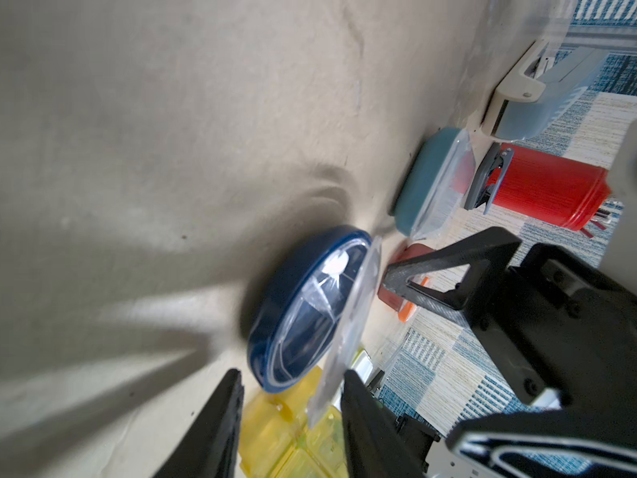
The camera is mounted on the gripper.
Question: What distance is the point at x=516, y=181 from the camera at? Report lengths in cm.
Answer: 48.7

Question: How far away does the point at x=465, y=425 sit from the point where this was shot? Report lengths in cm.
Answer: 13.7

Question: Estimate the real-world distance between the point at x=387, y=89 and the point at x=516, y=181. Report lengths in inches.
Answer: 19.5

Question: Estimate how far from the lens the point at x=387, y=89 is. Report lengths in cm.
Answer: 10.2

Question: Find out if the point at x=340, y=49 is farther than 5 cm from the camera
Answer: yes

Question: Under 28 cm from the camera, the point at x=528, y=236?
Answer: no

